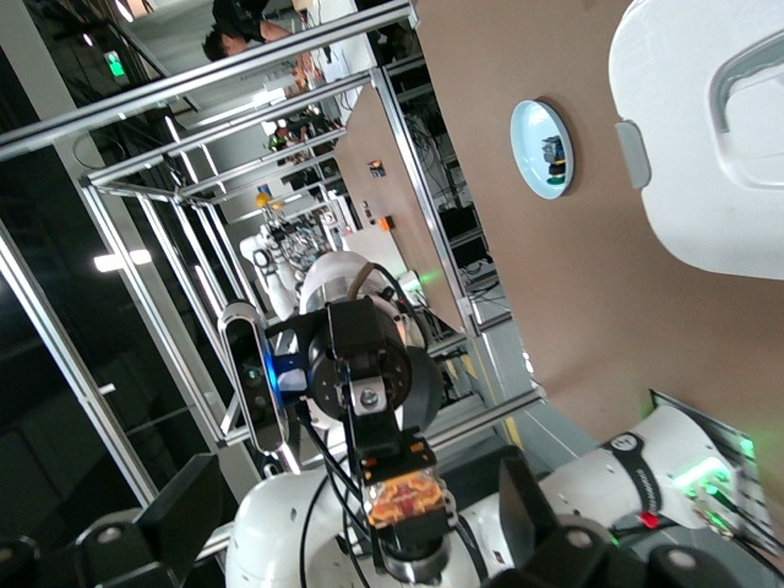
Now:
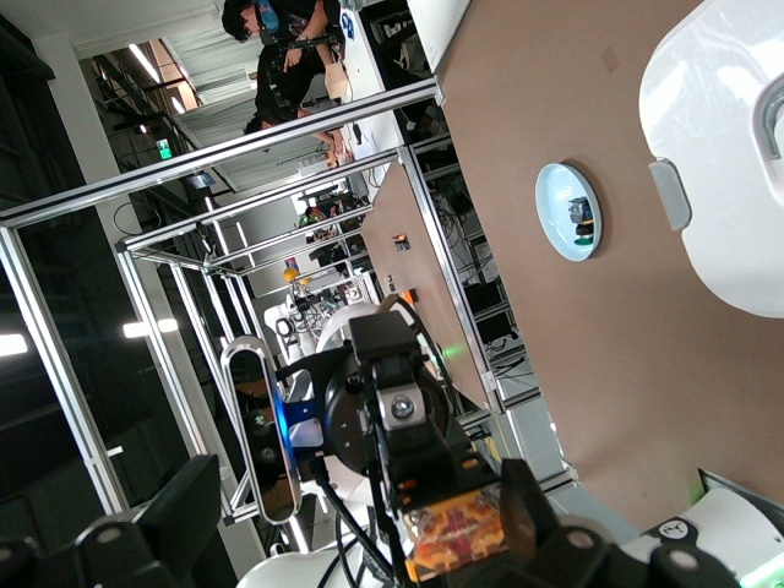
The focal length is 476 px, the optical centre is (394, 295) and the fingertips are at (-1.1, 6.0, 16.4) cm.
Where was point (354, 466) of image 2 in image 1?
[332, 414]
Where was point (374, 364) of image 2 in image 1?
[347, 359]
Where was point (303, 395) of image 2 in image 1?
[288, 348]
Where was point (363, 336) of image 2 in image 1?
[339, 330]
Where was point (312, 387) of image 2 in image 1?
[297, 343]
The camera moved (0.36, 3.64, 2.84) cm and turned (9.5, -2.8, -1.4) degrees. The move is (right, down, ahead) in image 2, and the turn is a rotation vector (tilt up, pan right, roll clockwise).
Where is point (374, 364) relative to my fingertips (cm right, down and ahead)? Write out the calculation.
In image 1: (347, 359)
Lens distortion: small
With the camera's turn undone = (347, 359) rotated by (-9.5, 2.8, 1.4) degrees = (367, 441)
Shift in y = 441 - 364 = 77 px
Pixels from centre = 441 - 295 = 146 px
Depth = (focal length × move down - pixels from centre × move ahead) / shift = (476 × 3.64 - 146 × 2.84) / 77 = (1732.64 - 414.64) / 77 = 1318 / 77 = 17.1 cm
Right of the camera = (x - centre x) × depth / focal length = (374 - 394) × 17.1 / 476 = -0.7 cm
Down from the camera = (y - centre y) × depth / focal length = (364 - 295) × 17.1 / 476 = 2.5 cm
Offset = (right, down, depth) - fingertips = (-0.7, 2.5, 17.1) - (-1.1, 6.0, 16.4) = (0.4, -3.5, 0.7) cm
Between the fingers? no
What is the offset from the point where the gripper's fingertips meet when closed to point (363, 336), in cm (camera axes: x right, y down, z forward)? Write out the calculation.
In image 1: (339, 330)
Lens distortion: small
With the camera's turn undone = (339, 330) rotated by (-9.5, 2.8, 1.4) degrees = (360, 410)
Shift in y = 410 - 336 = 74 px
Pixels from centre = 410 - 295 = 115 px
Depth = (focal length × move down - pixels from centre × move ahead) / shift = (476 × 3.64 - 115 × 2.84) / 74 = (1732.64 - 326.6) / 74 = 1406.04 / 74 = 19.0 cm
Right of the camera = (x - centre x) × depth / focal length = (363 - 394) × 19.0 / 476 = -1.2 cm
Down from the camera = (y - centre y) × depth / focal length = (336 - 295) × 19.0 / 476 = 1.6 cm
Offset = (right, down, depth) - fingertips = (-1.2, 1.6, 19.0) - (-1.1, 6.0, 16.4) = (-0.1, -4.4, 2.6) cm
Between the fingers? no
